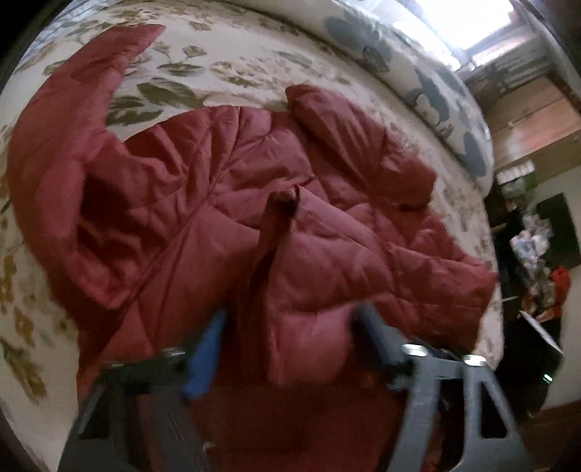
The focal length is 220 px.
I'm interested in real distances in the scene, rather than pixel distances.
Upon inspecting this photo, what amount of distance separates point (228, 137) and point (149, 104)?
0.110 meters

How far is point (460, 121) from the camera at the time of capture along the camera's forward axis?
22.73 inches

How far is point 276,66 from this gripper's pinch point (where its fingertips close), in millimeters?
343

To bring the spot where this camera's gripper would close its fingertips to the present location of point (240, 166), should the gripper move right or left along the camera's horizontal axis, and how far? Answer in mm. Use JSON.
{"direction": "left", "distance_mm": 36}

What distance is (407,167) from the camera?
0.235 metres

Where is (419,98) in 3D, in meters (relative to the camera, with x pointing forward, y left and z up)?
(0.508, -0.390, 0.465)

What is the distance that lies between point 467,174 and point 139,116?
44.09 inches

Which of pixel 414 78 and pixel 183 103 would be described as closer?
pixel 183 103

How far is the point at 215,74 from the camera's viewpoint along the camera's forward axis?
0.666ft

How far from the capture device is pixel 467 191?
0.657 metres

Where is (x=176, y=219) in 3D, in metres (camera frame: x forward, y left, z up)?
(0.115, 0.065, 0.016)

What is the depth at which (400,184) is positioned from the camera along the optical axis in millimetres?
232

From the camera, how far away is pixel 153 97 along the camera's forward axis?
158 millimetres

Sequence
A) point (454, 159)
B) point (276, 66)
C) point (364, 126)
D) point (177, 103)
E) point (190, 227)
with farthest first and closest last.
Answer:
point (454, 159)
point (276, 66)
point (364, 126)
point (177, 103)
point (190, 227)

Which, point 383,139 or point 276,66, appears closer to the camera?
point 383,139

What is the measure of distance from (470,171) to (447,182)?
44.1 cm

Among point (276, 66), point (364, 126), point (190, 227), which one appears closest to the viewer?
point (190, 227)

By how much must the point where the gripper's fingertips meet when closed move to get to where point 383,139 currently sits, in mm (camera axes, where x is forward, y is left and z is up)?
(93, -102, 159)

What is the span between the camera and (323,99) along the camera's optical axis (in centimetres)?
18.2

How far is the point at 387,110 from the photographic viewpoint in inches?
16.59

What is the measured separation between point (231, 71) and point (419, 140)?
19.13 inches

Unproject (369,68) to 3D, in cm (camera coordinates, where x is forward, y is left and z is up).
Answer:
(45.5, -21.2, 50.1)

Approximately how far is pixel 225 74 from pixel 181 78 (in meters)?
0.060

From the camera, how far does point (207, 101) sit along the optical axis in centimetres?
19.0

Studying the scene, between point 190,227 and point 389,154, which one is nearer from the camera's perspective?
point 190,227

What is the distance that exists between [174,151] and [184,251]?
6.8 centimetres
